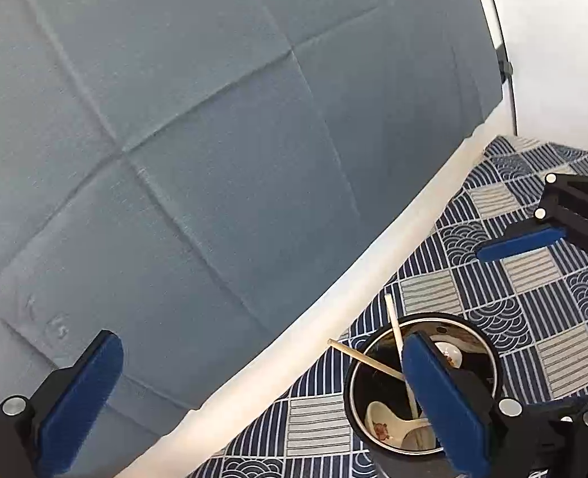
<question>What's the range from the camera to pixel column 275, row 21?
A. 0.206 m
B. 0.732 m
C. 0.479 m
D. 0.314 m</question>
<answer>D.</answer>
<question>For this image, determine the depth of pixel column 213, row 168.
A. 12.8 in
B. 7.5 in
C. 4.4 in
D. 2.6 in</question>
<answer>A.</answer>
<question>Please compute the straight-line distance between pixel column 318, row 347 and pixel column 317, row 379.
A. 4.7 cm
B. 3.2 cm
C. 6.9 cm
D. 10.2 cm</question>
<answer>A.</answer>
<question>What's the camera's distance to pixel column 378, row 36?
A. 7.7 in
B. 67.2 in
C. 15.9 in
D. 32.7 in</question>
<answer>C.</answer>
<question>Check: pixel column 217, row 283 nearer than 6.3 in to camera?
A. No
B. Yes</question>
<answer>A.</answer>
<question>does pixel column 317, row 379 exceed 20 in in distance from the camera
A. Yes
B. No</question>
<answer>B.</answer>
